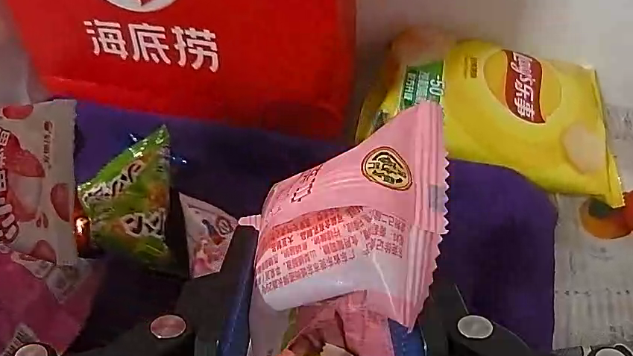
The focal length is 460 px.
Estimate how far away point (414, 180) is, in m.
0.09
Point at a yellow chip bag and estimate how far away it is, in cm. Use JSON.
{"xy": [517, 111], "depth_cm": 28.1}
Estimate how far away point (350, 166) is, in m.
0.10
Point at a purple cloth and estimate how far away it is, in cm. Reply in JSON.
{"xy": [496, 249], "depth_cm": 23.0}
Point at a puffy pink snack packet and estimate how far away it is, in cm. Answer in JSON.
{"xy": [359, 222], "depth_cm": 8.6}
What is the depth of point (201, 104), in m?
0.28
